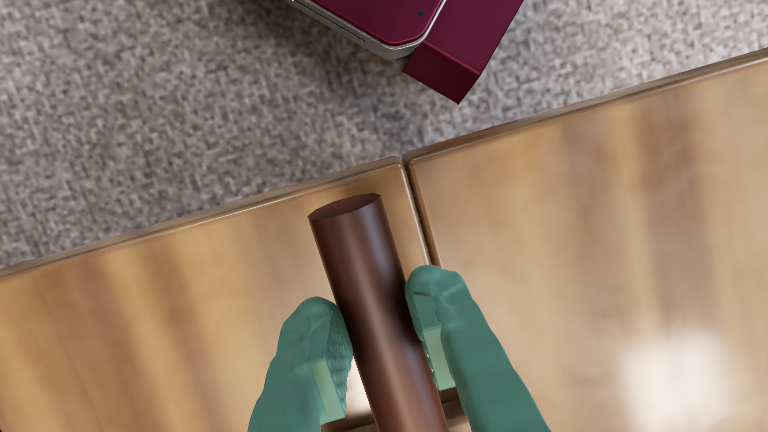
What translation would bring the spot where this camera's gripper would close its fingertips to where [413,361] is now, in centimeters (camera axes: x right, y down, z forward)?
(1.1, 1.3, -0.1)

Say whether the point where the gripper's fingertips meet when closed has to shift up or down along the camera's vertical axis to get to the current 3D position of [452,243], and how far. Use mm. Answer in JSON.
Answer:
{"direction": "up", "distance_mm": 21}

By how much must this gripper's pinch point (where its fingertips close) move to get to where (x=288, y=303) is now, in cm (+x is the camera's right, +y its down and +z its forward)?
(-4.3, 0.7, 7.6)

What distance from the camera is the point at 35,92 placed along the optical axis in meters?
0.936

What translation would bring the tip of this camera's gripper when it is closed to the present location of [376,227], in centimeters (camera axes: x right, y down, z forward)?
(0.0, -3.0, -1.2)

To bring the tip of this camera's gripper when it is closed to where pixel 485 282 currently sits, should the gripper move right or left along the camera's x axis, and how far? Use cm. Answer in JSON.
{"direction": "right", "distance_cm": 5.0}

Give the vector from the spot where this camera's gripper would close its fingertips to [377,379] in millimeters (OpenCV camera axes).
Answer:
(0, 19, -2)

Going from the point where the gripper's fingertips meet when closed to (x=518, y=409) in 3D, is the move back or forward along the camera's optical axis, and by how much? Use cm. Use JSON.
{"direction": "back", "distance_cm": 7.6}

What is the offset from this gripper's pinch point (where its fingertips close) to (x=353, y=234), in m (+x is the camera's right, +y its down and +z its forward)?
(-0.007, -0.028, -0.015)

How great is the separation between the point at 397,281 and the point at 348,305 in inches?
0.67

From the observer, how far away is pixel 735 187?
0.243 meters

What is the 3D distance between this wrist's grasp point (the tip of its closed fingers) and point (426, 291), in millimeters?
24

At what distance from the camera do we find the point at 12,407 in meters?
0.252

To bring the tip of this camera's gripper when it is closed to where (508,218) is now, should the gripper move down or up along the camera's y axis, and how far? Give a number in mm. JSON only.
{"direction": "up", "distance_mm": 33}

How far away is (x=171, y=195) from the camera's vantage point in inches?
38.69

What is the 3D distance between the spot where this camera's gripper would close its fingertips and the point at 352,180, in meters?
0.084

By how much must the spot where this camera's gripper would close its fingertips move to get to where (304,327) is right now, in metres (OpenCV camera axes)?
(-0.022, -0.001, -0.015)

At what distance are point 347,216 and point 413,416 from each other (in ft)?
0.230

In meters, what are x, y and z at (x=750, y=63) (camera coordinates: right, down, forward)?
(0.162, -0.068, 0.233)
